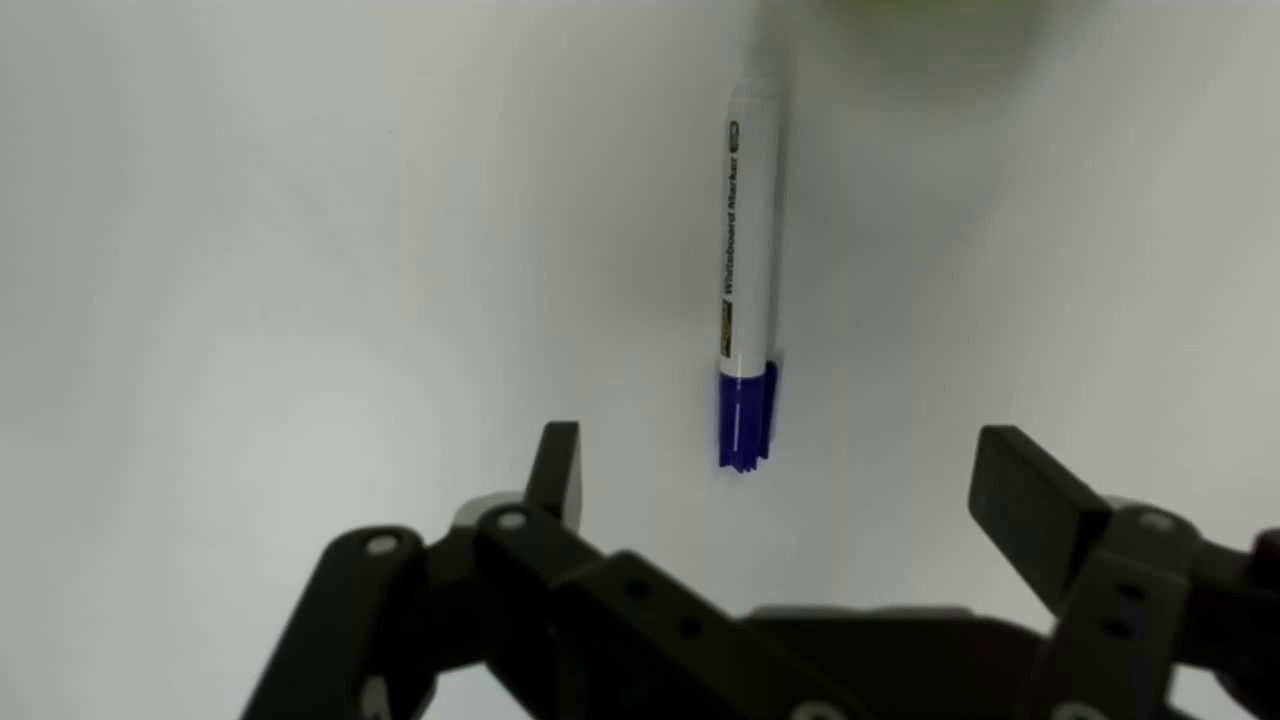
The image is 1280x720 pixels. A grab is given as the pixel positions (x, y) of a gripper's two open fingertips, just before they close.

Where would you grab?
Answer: [[689, 286], [799, 284]]

